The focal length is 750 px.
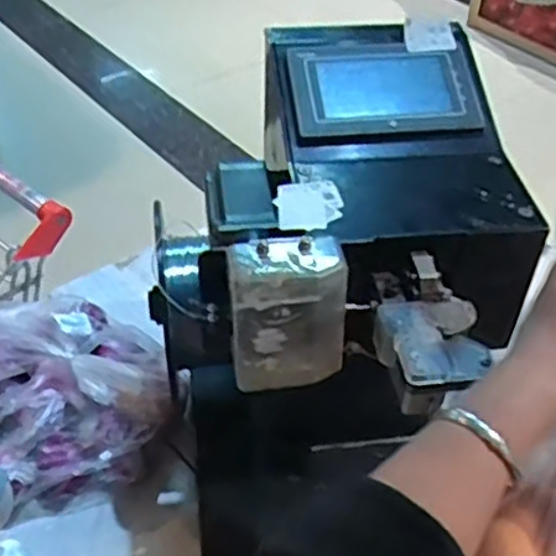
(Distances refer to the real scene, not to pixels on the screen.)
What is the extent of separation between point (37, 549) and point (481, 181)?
51.5cm

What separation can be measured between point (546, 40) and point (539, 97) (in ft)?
0.67

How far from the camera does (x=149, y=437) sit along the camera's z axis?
74.5 centimetres

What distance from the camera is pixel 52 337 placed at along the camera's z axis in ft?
2.51

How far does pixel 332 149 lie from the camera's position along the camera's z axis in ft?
1.70

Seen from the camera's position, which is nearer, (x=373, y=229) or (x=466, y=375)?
(x=466, y=375)

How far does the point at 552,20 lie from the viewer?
247.0 cm

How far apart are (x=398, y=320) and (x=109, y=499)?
0.42 m

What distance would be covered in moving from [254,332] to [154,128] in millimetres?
2178

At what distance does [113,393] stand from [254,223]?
0.890 feet

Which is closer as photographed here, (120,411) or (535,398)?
(535,398)

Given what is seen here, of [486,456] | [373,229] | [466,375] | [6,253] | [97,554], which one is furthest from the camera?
[6,253]

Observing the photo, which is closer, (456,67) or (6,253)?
(456,67)

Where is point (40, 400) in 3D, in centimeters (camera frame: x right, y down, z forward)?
(-23.7, 12.2, 74.9)

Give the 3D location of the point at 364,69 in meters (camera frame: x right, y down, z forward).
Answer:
(0.063, -0.150, 0.552)

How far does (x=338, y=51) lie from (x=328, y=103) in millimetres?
47

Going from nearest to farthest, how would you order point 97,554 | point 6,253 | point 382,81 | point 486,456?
point 486,456, point 382,81, point 97,554, point 6,253

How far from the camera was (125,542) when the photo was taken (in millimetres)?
711

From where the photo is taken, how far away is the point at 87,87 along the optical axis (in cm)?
259.7

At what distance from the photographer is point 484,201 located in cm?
49.0

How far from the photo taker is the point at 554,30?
8.009ft

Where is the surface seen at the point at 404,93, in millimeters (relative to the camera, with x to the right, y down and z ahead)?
(90, -131, 543)

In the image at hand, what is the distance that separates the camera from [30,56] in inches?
100.79
